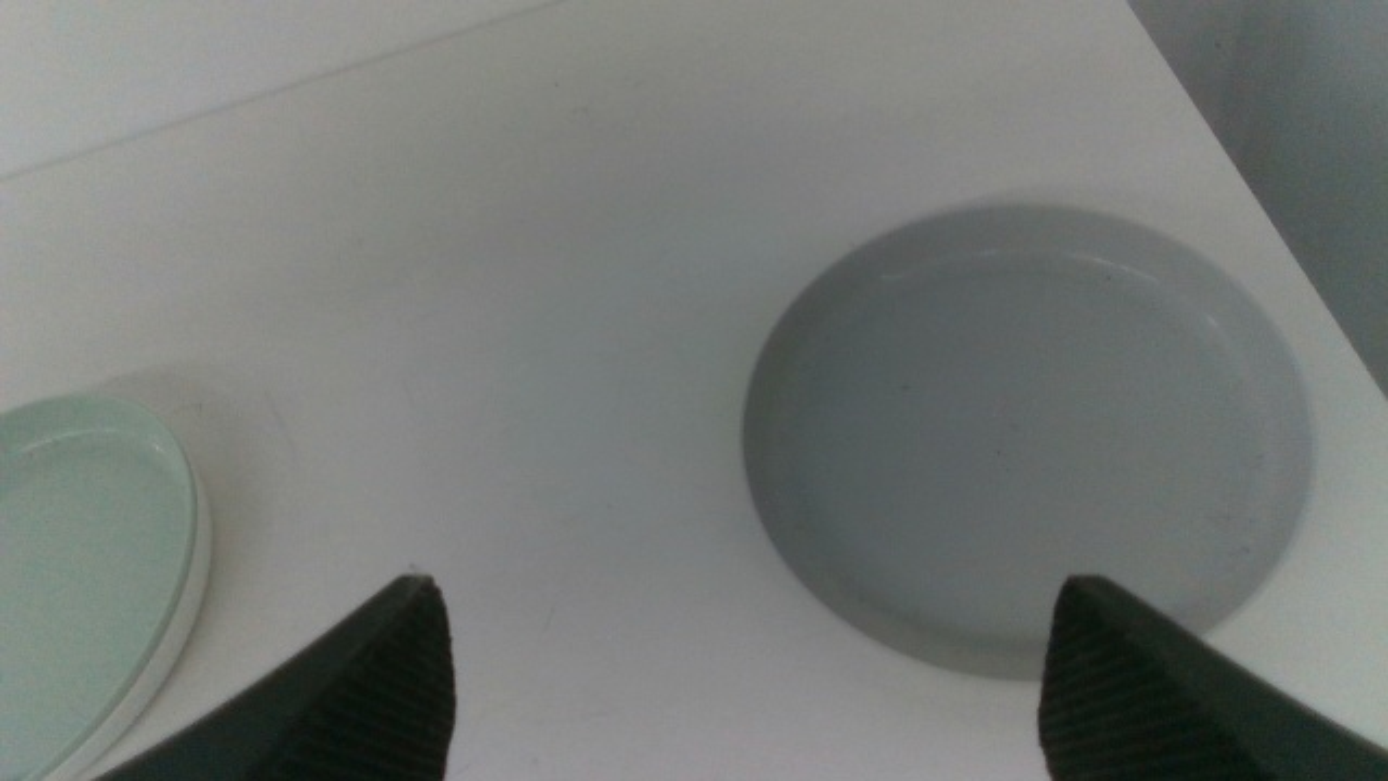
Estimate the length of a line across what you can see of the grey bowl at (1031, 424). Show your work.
True size ~ 18.7 cm
Edges: (758, 514), (1291, 358)
Apparent size = sqrt((1291 - 758)**2 + (514 - 358)**2) = 555 px
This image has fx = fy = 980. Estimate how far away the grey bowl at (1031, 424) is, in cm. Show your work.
Depth = focal length * true size / apparent size = 980 * 18.7 / 555 = 33.0 cm
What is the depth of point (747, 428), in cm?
36.7
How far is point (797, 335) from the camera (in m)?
0.390
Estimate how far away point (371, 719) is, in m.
0.094
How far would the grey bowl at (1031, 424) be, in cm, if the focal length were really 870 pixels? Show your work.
Depth = focal length * true size / apparent size = 870 * 18.7 / 555 = 29.3 cm
